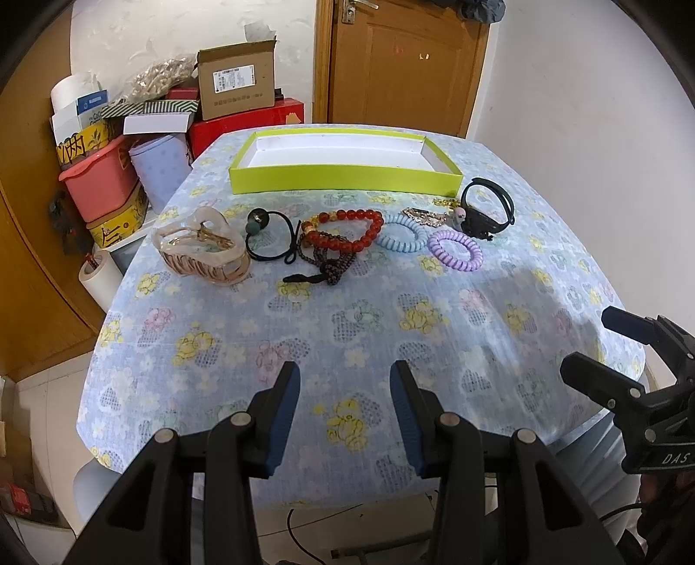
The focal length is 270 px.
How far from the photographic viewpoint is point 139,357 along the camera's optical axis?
5.75 inches

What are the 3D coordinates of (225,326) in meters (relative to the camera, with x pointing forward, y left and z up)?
(0.170, 0.081, -0.019)

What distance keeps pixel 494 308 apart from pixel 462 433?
0.158 metres

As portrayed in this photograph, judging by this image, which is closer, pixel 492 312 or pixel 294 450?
pixel 294 450

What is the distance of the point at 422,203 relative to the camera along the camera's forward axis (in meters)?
0.283

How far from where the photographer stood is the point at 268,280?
198mm

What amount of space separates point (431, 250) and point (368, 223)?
0.218ft

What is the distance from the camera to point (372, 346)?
0.553 feet

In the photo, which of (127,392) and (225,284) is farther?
(225,284)

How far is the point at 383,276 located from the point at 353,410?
0.107 m

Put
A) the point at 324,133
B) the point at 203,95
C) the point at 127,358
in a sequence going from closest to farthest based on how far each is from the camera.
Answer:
the point at 127,358 < the point at 324,133 < the point at 203,95

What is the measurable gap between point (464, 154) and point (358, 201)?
0.320 meters

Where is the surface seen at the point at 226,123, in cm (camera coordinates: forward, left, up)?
(65.3, 37.3, 55.4)

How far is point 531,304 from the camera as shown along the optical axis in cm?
20.0

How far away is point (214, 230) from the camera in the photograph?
0.634ft

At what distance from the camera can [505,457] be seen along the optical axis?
0.060 metres

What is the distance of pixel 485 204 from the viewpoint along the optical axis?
302mm

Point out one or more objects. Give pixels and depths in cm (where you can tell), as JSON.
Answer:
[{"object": "cardboard carton", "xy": [237, 85], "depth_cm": 58.2}, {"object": "wooden door", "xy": [404, 65]}, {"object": "black wristband", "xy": [489, 211]}, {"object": "black hair tie", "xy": [269, 237]}, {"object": "blue floral cloth", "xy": [348, 322], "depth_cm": 17.9}, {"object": "red bead bracelet", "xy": [348, 233]}]
